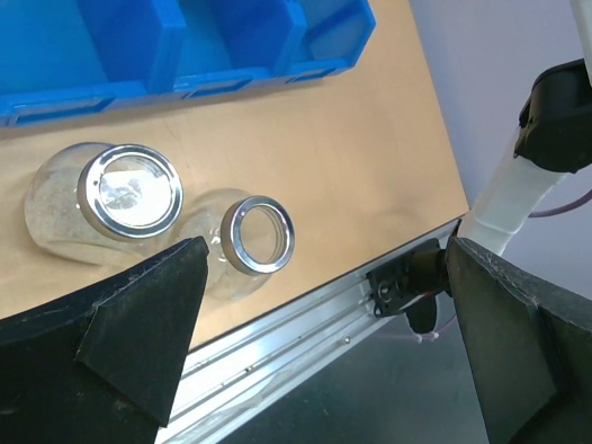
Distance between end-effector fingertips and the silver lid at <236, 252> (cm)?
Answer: 22.2 centimeters
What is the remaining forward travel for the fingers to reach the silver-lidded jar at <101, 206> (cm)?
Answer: 9.5 centimeters
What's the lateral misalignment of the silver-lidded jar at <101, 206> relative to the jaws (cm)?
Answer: 15.3 centimeters left
